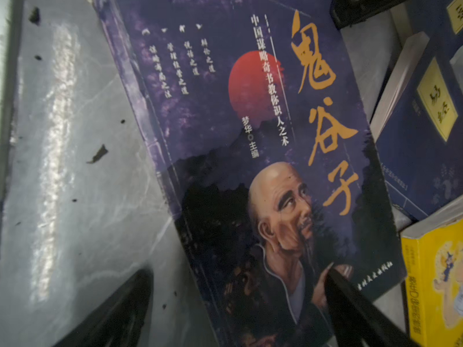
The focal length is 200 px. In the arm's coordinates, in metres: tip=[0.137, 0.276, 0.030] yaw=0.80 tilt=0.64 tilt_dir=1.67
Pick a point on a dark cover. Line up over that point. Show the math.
Dark cover: pixel (267, 103)
Going straight down, the gripper lands at: (225, 270)
Gap right in the picture ≈ 0.025 m
Gap up in the picture ≈ 0.084 m
Picture right, in the arm's axes = (cos(yaw), sin(yaw)) = (cos(0.80), sin(0.80)) = (0.697, 0.717)
Picture up, in the arm's axes = (-sin(yaw), cos(yaw)) = (-0.717, 0.697)
Move = gap right × picture right + gap up × picture up = 0.025 × (0.697, 0.717) + 0.084 × (-0.717, 0.697) = (-0.043, 0.076) m
New position = tip + move = (0.137, 0.276) + (-0.043, 0.076) = (0.094, 0.352) m
Length of the move = √((-0.043)² + 0.076²) = 0.087 m
Lined up before the move (within 0.02 m)? 0.087 ≥ 0.02, so no
